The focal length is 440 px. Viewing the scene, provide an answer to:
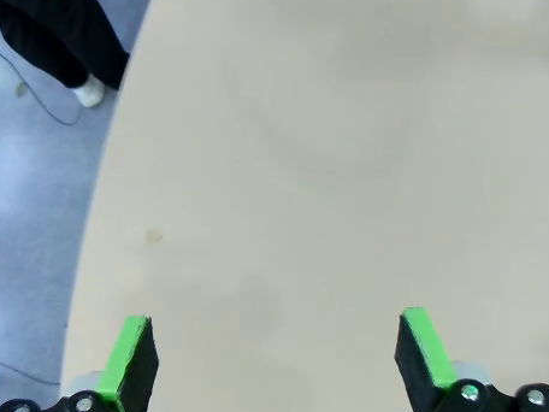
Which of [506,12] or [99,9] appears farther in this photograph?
[99,9]

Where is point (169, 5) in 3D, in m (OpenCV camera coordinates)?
(-0.147, -0.279, 0.553)

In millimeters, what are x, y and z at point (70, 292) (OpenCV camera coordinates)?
(-779, 329, 1522)

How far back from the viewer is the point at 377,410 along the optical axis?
40.6 cm

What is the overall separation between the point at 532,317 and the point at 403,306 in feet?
0.460

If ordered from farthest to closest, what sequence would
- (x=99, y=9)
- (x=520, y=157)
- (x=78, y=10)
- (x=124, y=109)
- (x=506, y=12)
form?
(x=99, y=9) > (x=78, y=10) > (x=124, y=109) > (x=506, y=12) > (x=520, y=157)

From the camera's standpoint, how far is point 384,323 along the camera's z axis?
1.382 ft

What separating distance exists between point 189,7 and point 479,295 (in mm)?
504

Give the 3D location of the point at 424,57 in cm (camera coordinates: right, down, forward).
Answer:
(17.1, -17.0, 45.9)

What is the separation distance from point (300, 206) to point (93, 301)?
0.916ft

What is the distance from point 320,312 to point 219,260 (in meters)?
0.123

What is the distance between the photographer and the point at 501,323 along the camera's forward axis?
39.3cm

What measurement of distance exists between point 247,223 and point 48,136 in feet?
5.089

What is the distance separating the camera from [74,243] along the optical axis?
1.553m

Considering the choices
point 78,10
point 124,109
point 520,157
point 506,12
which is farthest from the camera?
point 78,10

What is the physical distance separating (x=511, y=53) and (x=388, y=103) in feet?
0.546

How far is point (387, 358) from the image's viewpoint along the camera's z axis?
41.4cm

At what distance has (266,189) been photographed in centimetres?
47.3

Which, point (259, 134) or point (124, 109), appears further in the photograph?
point (124, 109)

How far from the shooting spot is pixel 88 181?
62.30 inches

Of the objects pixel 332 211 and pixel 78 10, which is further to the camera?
pixel 78 10

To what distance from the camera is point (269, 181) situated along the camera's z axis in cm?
47.4

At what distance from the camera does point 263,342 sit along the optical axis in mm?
445
